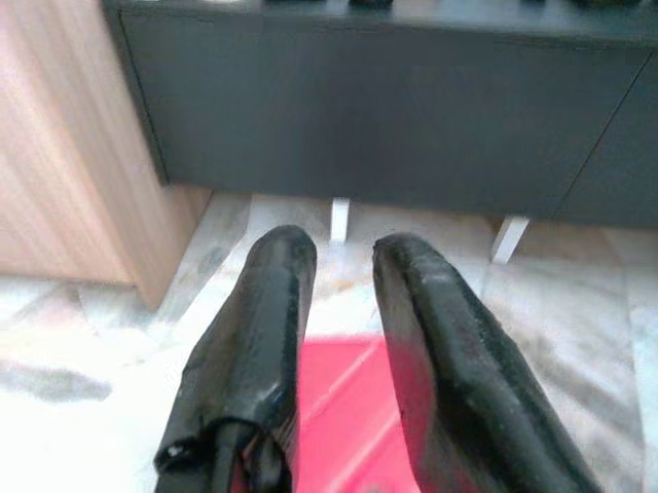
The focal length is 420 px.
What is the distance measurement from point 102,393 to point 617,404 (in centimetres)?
98.9

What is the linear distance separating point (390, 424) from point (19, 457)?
28.95 inches

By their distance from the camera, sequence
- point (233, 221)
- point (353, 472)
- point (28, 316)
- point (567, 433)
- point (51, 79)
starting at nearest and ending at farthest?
point (567, 433)
point (353, 472)
point (51, 79)
point (28, 316)
point (233, 221)

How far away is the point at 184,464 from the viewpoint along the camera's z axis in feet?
0.198

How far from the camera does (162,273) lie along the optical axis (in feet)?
2.960

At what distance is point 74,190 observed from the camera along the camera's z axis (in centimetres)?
64.8

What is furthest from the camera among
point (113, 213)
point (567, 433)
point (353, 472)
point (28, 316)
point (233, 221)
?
point (233, 221)

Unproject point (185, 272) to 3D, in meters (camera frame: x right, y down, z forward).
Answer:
(-0.329, 0.074, 0.974)

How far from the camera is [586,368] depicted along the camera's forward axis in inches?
32.80

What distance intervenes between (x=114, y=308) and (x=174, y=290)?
129mm

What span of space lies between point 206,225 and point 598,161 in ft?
2.880

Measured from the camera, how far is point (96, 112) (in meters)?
0.643

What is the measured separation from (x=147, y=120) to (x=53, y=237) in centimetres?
27.4

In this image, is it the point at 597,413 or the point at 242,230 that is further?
the point at 242,230

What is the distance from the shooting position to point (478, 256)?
1029 millimetres

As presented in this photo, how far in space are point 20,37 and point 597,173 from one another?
886 millimetres

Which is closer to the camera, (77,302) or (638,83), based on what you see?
(638,83)

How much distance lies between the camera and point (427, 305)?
0.218 ft

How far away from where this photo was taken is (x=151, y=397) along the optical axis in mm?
770

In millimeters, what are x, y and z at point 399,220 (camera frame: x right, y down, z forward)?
(203, -57, 1113)

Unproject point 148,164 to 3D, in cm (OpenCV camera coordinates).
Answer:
(-34.4, -15.0, 80.3)

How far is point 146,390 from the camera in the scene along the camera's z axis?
2.554 feet

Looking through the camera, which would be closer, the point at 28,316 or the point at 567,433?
the point at 567,433
